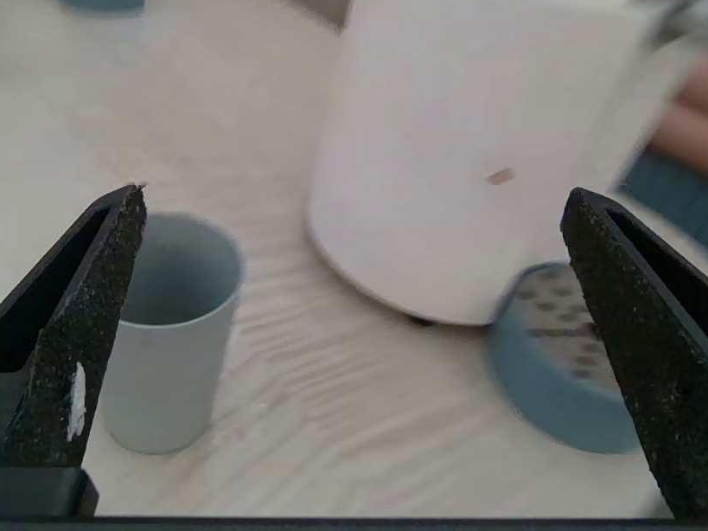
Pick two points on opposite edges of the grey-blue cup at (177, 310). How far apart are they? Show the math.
Real span ≈ 12.5 cm
Edge pixels: (145, 453), (198, 218)
Span in pixels = √((198 − 145)² + (453 − 218)²) = 241 px
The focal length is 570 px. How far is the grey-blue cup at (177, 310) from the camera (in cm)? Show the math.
Depth = focal length × real span ÷ span in pixels = 570 × 12.5 ÷ 241 = 29.6 cm
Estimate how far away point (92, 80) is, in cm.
63.0
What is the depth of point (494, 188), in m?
0.33
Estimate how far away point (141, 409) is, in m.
0.27
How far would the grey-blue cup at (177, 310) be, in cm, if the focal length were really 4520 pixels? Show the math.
Depth = focal length × real span ÷ span in pixels = 4520 × 12.5 ÷ 241 = 234.4 cm
